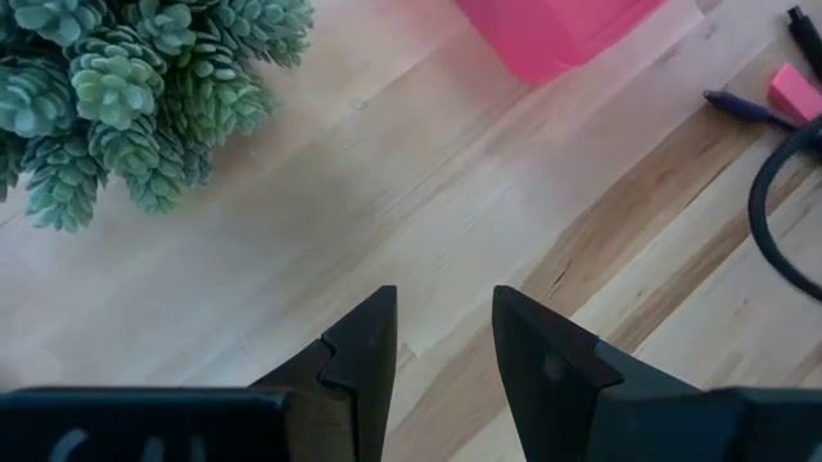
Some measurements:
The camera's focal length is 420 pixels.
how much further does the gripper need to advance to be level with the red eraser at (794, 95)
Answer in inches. 8.1
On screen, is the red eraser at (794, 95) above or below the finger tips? above
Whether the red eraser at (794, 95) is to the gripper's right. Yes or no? yes
